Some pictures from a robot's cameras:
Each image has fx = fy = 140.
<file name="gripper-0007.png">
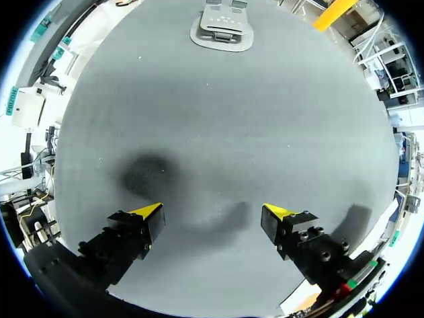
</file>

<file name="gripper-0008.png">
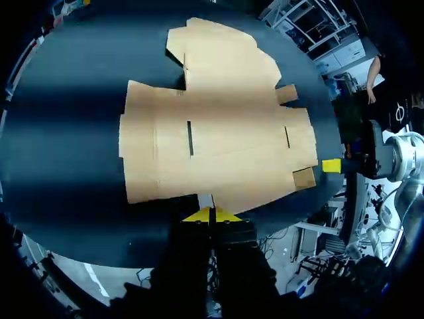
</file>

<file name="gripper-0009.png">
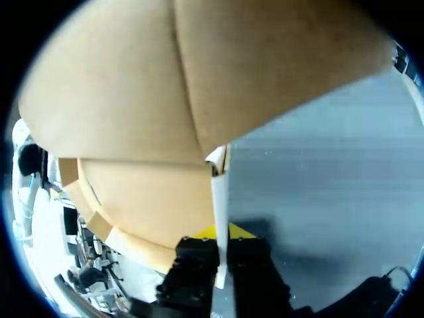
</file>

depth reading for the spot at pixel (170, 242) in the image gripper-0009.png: 14.5 cm
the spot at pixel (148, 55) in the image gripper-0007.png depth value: 12.6 cm
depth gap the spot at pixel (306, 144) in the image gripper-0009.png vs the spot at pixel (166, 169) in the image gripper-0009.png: 5.9 cm
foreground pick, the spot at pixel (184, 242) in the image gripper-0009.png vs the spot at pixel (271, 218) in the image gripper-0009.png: the spot at pixel (184, 242) in the image gripper-0009.png
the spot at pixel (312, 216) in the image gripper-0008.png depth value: 135.3 cm
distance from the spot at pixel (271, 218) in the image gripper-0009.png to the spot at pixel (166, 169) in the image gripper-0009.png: 13.1 cm
